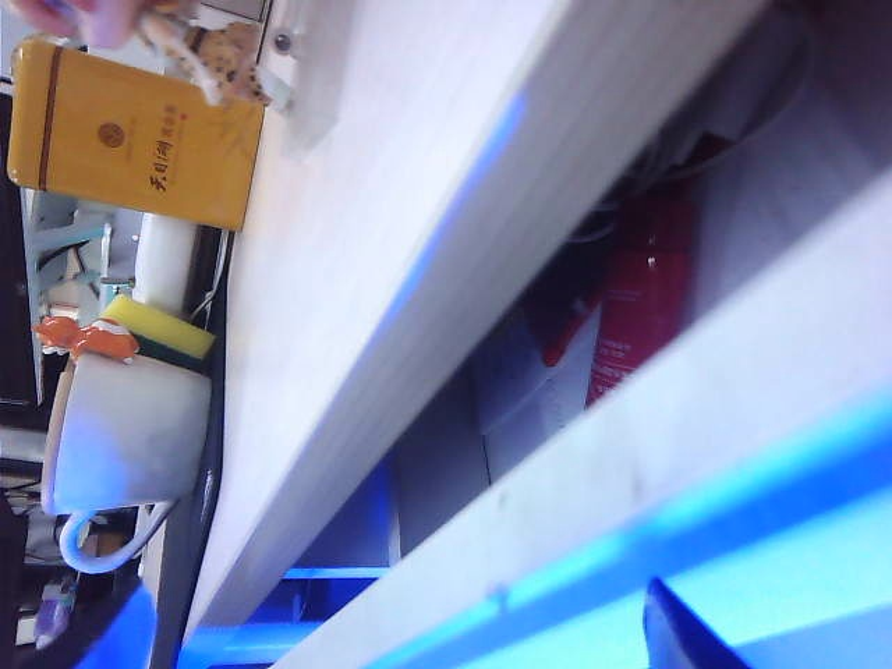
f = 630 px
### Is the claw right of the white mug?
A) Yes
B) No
A

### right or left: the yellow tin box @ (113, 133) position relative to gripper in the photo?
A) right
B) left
B

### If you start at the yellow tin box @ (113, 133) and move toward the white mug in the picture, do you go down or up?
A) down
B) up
A

